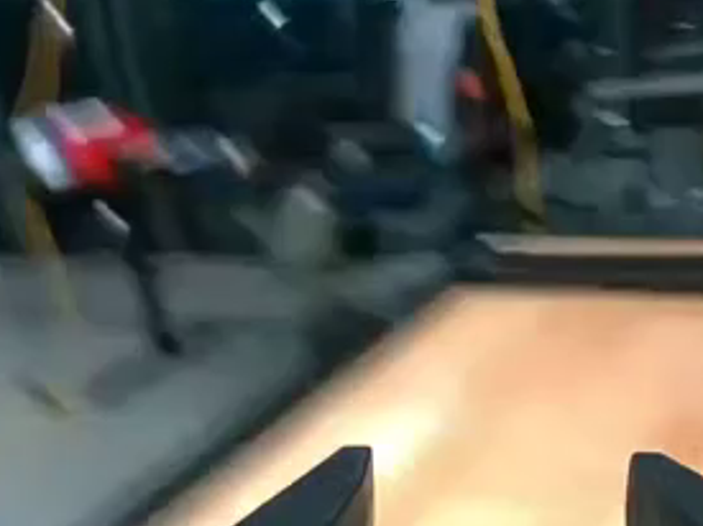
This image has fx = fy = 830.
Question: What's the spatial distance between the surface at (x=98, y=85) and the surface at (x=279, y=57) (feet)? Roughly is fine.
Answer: Close to 3 feet.

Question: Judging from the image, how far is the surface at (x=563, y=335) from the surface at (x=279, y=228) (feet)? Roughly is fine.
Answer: Around 12 feet, point to point.

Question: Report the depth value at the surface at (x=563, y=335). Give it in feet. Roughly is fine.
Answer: The surface at (x=563, y=335) sits about 2 feet away.

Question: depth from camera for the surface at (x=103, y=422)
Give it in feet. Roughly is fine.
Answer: Somewhere near 10 feet.

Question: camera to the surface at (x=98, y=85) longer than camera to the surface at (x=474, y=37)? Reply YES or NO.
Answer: YES

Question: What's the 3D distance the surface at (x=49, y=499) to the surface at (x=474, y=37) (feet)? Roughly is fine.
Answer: About 7 feet apart.

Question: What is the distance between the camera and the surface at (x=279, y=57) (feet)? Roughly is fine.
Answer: Roughly 13 feet from the viewpoint.

